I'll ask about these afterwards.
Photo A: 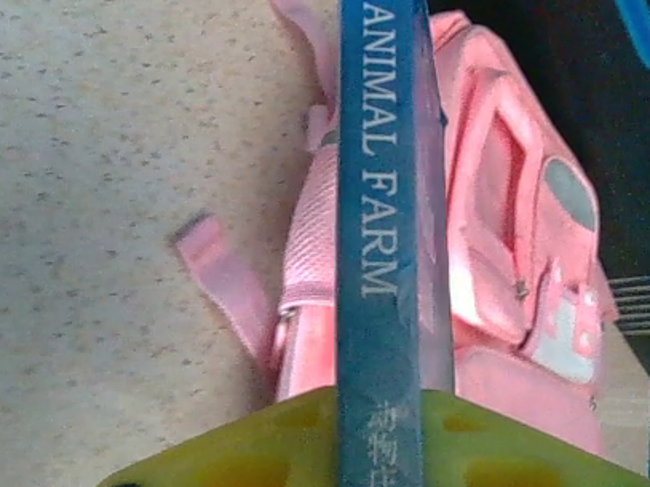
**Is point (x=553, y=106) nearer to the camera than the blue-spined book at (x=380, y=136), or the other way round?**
the blue-spined book at (x=380, y=136)

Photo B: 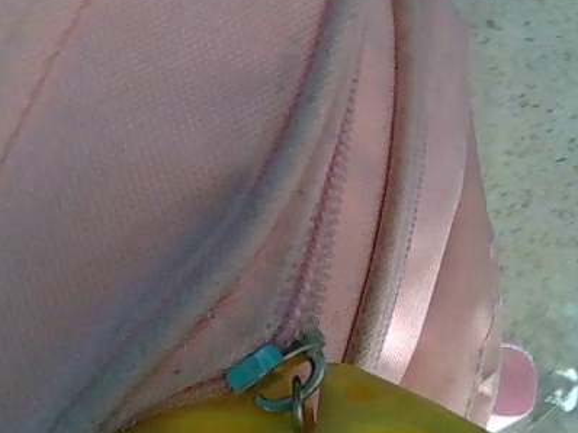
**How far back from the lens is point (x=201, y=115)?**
7.1 cm

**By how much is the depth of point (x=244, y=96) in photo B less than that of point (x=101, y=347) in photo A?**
18.9 cm

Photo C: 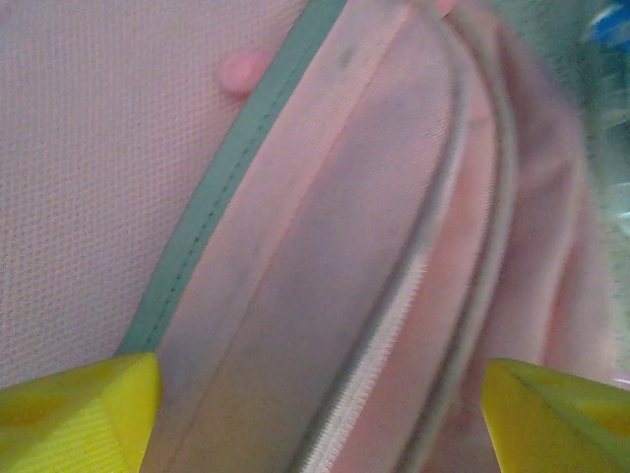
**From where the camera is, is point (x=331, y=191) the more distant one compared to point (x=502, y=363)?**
yes

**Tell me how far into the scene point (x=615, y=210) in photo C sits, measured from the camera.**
18.7 cm

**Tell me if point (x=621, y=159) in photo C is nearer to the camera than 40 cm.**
yes

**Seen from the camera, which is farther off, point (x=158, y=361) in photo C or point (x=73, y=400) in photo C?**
point (x=158, y=361) in photo C

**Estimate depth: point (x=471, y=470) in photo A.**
7.0 cm

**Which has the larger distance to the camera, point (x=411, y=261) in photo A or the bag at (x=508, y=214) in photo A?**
the bag at (x=508, y=214) in photo A

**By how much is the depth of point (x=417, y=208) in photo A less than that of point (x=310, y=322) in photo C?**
3.8 cm

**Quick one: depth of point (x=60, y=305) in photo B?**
6.8 cm

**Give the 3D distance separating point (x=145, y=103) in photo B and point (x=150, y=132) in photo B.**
0.4 cm

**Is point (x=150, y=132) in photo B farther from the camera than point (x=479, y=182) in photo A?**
no

